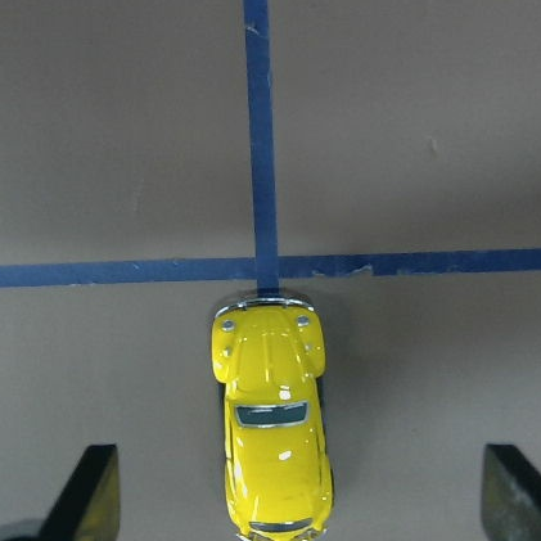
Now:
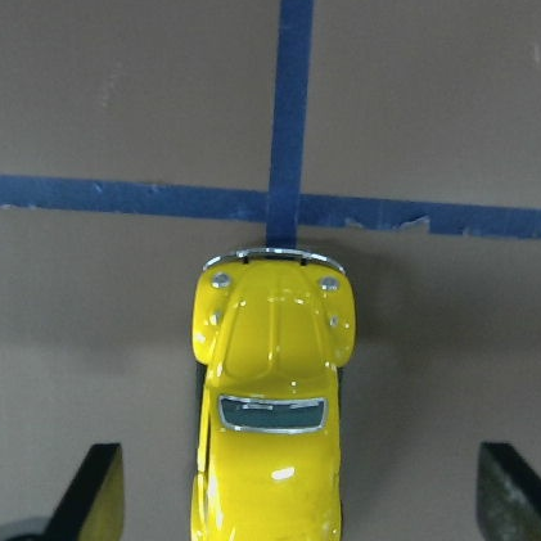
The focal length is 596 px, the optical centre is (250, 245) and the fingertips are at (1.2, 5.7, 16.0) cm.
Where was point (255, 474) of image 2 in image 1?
[264, 457]
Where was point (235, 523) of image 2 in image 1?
[257, 492]
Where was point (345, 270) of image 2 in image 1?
[314, 309]
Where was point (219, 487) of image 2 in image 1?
[241, 468]
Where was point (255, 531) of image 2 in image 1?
[269, 495]
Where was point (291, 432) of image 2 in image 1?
[286, 425]
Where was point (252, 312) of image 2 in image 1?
[251, 345]
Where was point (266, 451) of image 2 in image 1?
[271, 440]
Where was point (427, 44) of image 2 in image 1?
[355, 146]
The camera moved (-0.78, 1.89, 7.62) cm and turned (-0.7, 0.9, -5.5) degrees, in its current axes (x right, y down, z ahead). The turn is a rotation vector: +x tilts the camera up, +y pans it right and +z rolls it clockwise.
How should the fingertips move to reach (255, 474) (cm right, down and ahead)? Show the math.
Match in image 1: (264, 457)
Lens distortion: small
With the camera's turn undone = (264, 457) rotated by (0.7, -0.9, 5.5) degrees = (235, 449)
Parallax in y = 449 - 474 = -25 px
Pixels from centre = 449 - 245 = 204 px
Depth = (focal length * move down - pixels from centre * move ahead) / parallax = (596 * 1.89 - 204 * 7.62) / (-25) = (1126.44 - 1554.48) / (-25) = -428.04 / (-25) = 17.1 cm
Right of the camera = (x - centre x) * depth / focal length = (255 - 250) * 17.1 / 596 = 0.1 cm
Down from the camera = (y - centre y) * depth / focal length = (474 - 245) * 17.1 / 596 = 6.6 cm
Offset = (right, down, depth) - fingertips = (0.1, 6.6, 17.1) - (1.2, 5.7, 16.0) = (-1.1, 0.9, 1.1) cm
Is that point where the fingertips would close? maybe
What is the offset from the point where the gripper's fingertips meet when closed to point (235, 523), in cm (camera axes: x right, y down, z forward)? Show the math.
Match in image 1: (257, 492)
Lens distortion: small
With the camera's turn undone = (257, 492) rotated by (0.7, -0.9, 5.5) degrees = (224, 483)
Parallax in y = 483 - 523 = -40 px
Pixels from centre = 483 - 245 = 238 px
Depth = (focal length * move down - pixels from centre * move ahead) / parallax = (596 * 1.89 - 238 * 7.62) / (-40) = (1126.44 - 1813.56) / (-40) = -687.12 / (-40) = 17.2 cm
Right of the camera = (x - centre x) * depth / focal length = (235 - 250) * 17.2 / 596 = -0.4 cm
Down from the camera = (y - centre y) * depth / focal length = (523 - 245) * 17.2 / 596 = 8.0 cm
Offset = (right, down, depth) - fingertips = (-0.4, 8.0, 17.2) - (1.2, 5.7, 16.0) = (-1.6, 2.3, 1.2) cm
Is that point where the fingertips would close? no
